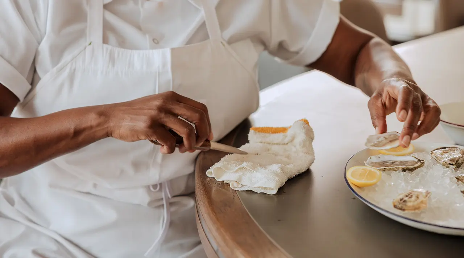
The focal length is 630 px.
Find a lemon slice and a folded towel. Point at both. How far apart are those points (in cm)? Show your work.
Lemon slice: at (398, 150), depth ≈ 100.5 cm
Folded towel: at (268, 159), depth ≈ 105.2 cm
Gap in the image plane ≈ 20.7 cm
Depth gap = 105.2 - 100.5 = 4.7 cm
Straight-line distance = sqrt(gap in the image plane^2 + depth gap^2) = sqrt(20.7^2 + 4.7^2) = 21.2 cm
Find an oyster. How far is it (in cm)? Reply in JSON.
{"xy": [394, 163], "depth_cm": 97.3}
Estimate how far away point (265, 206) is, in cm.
93.4
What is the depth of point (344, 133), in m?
1.168
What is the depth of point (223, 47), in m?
1.161
